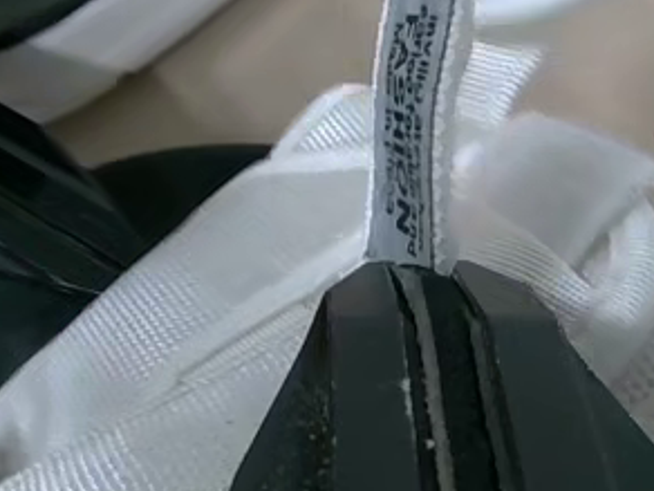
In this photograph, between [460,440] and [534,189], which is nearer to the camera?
[460,440]

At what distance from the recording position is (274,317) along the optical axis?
12.5 cm

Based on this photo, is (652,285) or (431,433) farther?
(652,285)

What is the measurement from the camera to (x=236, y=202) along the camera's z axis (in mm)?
155

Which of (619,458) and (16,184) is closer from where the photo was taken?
(619,458)

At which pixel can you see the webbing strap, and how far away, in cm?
(415, 90), 9.3 cm

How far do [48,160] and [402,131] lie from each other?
0.102 meters

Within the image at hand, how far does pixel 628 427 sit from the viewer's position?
0.220 feet

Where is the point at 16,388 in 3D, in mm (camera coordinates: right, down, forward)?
(-52, 24, 150)

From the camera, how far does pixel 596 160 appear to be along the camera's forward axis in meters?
0.117

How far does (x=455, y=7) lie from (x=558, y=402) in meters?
0.043

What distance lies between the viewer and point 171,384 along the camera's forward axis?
133 mm

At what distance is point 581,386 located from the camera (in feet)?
0.226

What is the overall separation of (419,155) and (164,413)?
42mm

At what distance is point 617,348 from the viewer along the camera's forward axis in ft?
0.330

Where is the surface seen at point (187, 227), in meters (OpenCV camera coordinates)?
(-0.024, -0.003, 0.154)

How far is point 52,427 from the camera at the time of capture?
14.2 centimetres
